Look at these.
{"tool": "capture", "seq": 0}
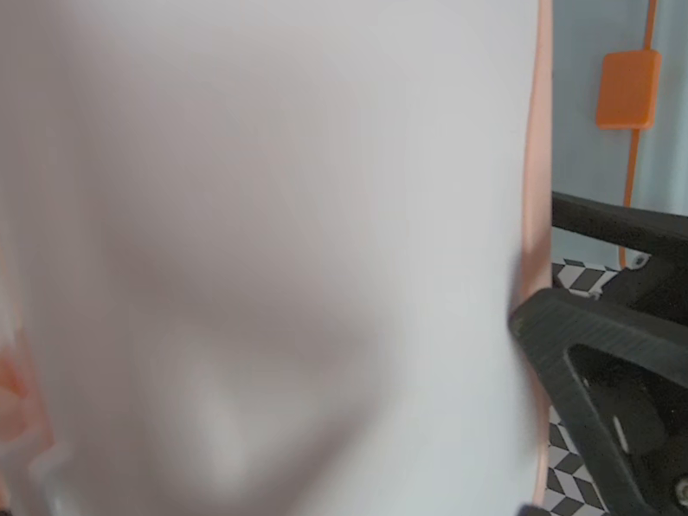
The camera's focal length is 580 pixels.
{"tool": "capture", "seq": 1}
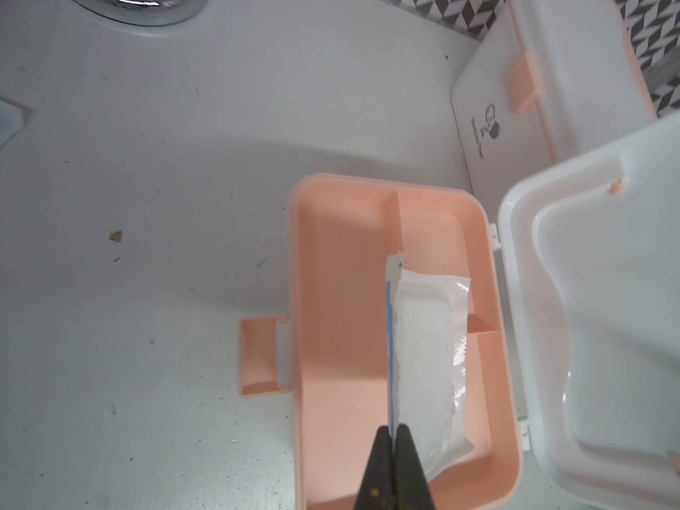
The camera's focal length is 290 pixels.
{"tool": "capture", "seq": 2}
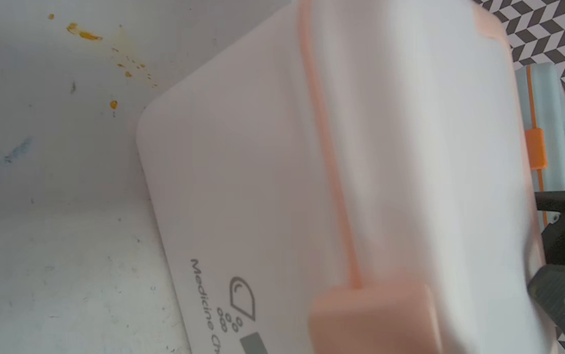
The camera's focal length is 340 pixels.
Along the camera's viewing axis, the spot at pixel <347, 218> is ten centimetres out.
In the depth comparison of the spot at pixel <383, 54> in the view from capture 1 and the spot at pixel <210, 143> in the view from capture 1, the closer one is the spot at pixel <210, 143> in the view from capture 1.
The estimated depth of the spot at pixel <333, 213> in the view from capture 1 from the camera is twenty-two centimetres.
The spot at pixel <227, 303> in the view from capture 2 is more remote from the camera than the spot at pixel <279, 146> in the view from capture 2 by four centimetres.
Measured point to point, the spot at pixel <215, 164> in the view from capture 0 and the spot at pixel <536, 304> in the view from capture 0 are eleven centimetres apart.
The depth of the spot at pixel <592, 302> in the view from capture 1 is seventeen centimetres.
